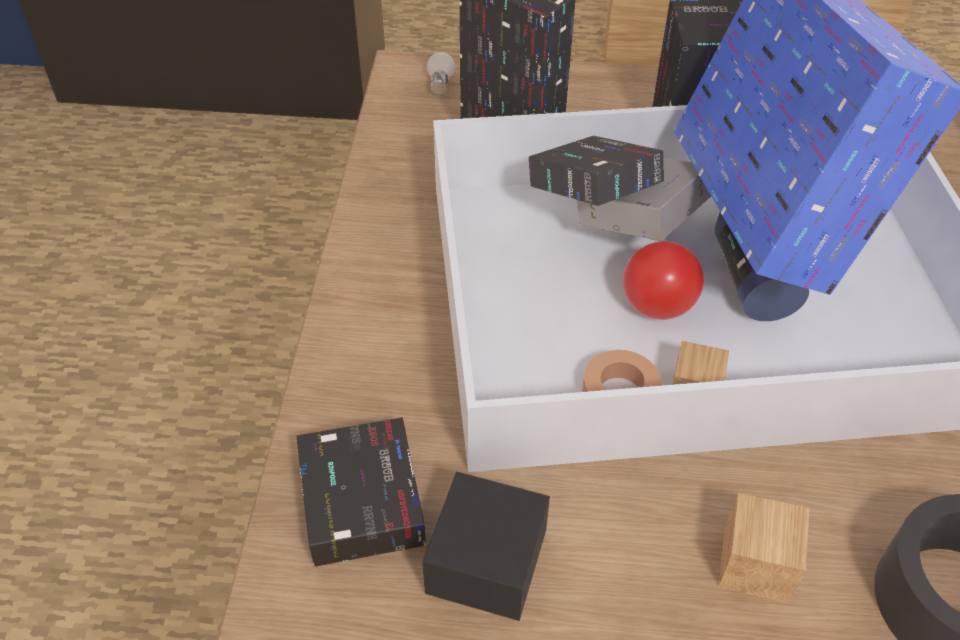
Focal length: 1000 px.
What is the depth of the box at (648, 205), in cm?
78.2
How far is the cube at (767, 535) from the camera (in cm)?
64.6
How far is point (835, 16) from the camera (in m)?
0.65
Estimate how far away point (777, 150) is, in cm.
67.6
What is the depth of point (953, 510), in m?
0.63
